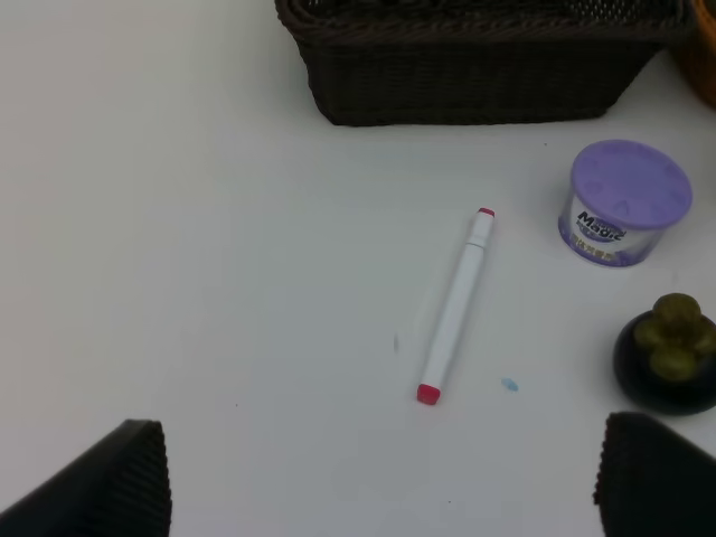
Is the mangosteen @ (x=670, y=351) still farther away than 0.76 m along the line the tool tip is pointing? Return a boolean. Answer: false
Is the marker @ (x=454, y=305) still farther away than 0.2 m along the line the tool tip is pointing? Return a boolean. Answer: true
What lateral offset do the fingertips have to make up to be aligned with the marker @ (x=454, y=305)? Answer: My estimate is 7.2 cm right.
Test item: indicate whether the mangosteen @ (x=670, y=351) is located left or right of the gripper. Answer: It's right for the mangosteen @ (x=670, y=351).
